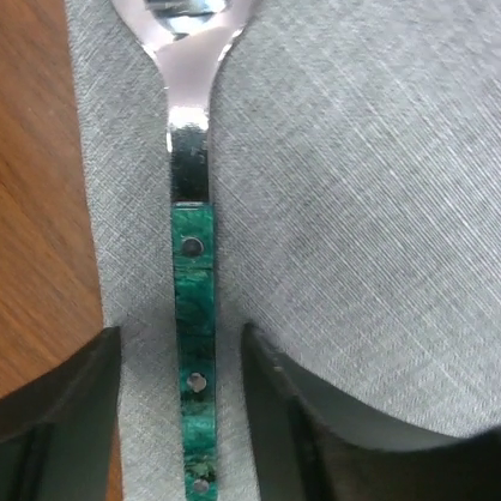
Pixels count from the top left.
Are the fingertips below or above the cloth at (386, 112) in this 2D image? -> below
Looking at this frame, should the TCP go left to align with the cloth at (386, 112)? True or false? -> false
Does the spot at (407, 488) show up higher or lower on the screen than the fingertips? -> lower
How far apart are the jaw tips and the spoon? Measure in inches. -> 3.5 inches
